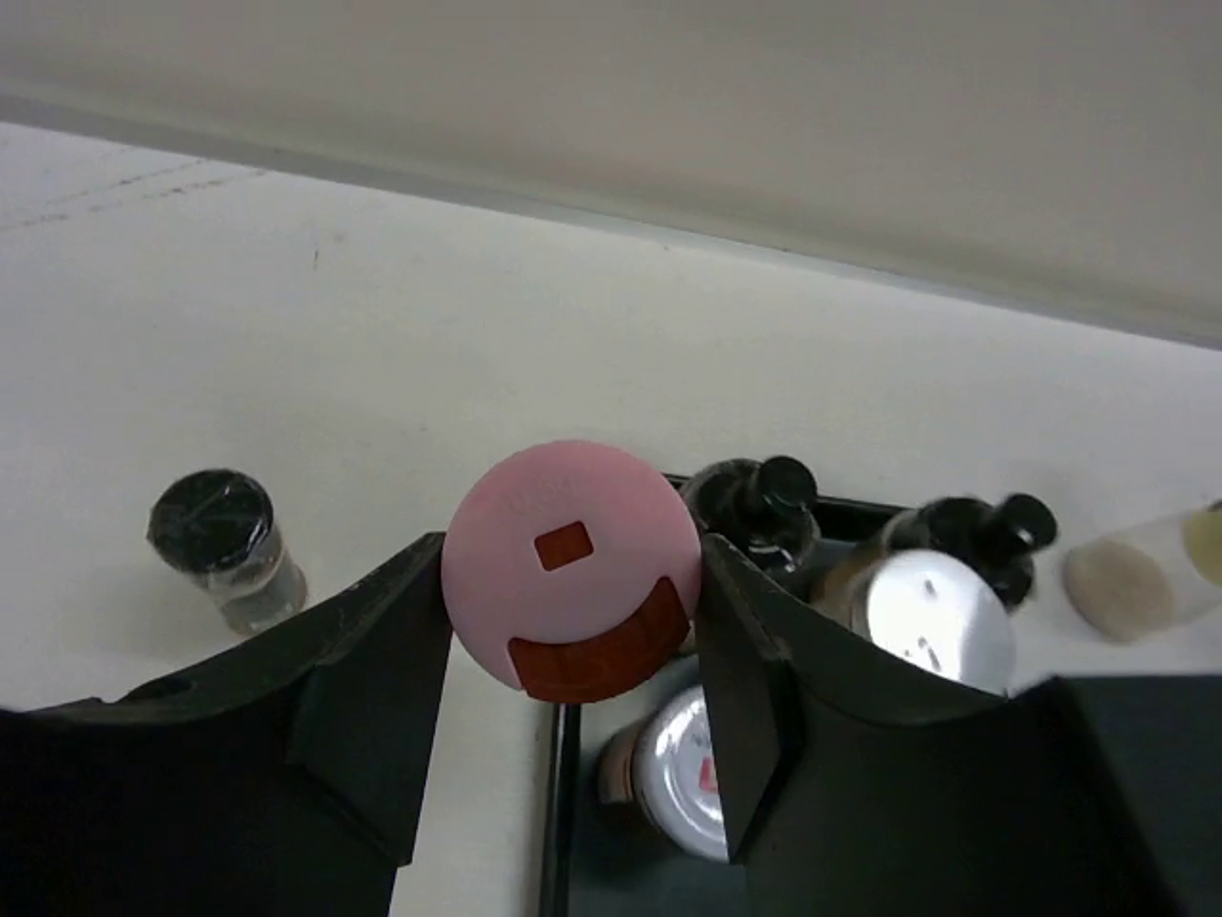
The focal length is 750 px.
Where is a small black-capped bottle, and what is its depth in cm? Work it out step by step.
Position in the image: (214, 530)
Opposite edges: (198, 585), (272, 511)
Apparent span = sqrt((272 - 198)^2 + (585 - 511)^2) = 105 px
Actual span ≈ 3.7 cm
Distance from the camera = focal length * actual span / apparent span = 750 * 3.7 / 105 = 26.4 cm
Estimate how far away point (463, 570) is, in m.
0.130
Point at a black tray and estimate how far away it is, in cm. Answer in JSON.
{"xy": [604, 870], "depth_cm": 33.6}
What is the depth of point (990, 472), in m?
0.486
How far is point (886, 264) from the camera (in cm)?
55.5
